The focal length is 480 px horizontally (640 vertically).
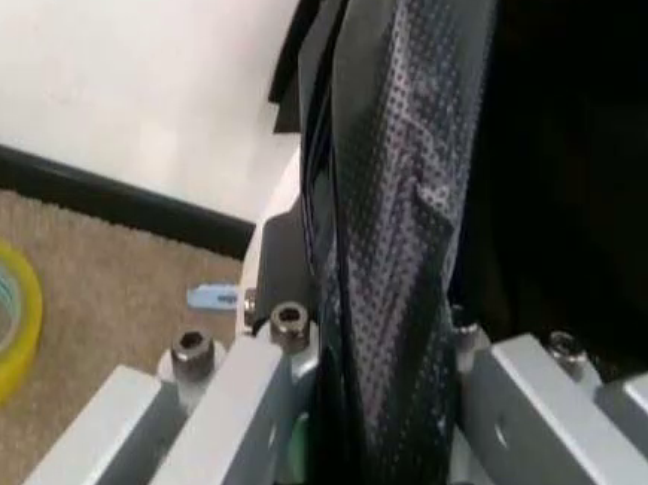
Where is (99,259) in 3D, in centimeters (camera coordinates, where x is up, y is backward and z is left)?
(-1.4, -53.1, 25.3)

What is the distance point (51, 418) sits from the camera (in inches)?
17.47

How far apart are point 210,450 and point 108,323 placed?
0.49 m

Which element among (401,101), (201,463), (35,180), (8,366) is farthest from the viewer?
(35,180)

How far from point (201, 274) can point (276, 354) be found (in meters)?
0.52

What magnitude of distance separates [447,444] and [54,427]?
0.46 metres

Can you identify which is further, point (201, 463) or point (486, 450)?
point (486, 450)

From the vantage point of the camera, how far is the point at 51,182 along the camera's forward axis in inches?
19.88

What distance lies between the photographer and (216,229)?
1.921 feet

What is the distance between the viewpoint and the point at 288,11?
0.43m

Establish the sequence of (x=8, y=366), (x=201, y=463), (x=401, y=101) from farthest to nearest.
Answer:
(x=8, y=366)
(x=401, y=101)
(x=201, y=463)

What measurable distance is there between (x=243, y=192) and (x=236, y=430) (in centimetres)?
50.2

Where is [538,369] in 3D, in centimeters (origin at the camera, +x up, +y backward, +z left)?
(-1.5, -8.1, -3.5)

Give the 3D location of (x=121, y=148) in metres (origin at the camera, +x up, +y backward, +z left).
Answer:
(0.076, -0.499, 0.216)

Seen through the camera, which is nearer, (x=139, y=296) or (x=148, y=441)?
(x=148, y=441)

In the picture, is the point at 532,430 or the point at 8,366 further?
the point at 8,366

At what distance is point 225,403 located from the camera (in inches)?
2.95

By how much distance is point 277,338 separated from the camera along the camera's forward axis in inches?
3.75

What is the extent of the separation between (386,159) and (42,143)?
1.651ft

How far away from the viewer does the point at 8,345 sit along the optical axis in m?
0.41

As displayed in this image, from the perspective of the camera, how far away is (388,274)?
0.287ft

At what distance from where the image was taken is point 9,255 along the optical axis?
17.51 inches
